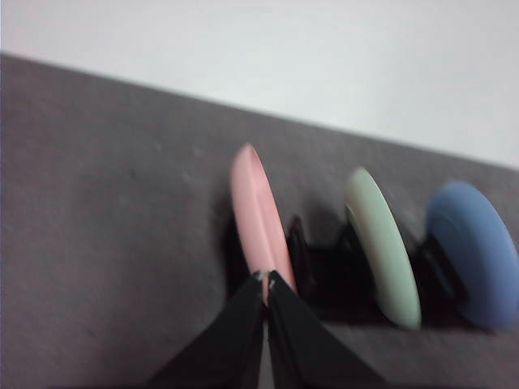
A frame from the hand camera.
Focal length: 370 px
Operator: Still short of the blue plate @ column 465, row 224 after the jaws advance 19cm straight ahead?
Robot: yes
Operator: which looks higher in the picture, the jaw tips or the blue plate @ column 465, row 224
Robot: the blue plate @ column 465, row 224
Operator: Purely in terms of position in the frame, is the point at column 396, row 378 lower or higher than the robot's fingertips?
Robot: lower
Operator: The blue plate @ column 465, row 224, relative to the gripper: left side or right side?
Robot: right
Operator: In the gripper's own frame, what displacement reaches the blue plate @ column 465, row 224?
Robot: right by 22.9cm, down by 11.0cm, forward by 28.1cm
